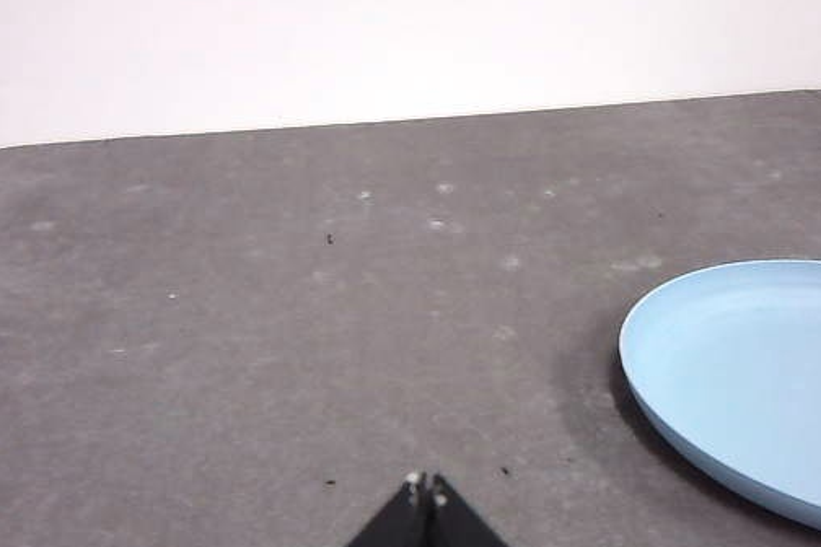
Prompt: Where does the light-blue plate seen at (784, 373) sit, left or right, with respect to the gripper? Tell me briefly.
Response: The light-blue plate? right.

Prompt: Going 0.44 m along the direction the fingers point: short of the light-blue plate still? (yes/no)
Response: no

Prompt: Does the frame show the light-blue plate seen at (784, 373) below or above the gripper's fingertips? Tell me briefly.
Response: In the frame, the light-blue plate seen at (784, 373) is above the gripper's fingertips.

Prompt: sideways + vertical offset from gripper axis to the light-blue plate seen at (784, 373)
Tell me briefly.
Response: Go 0.169 m right and 0.061 m down.

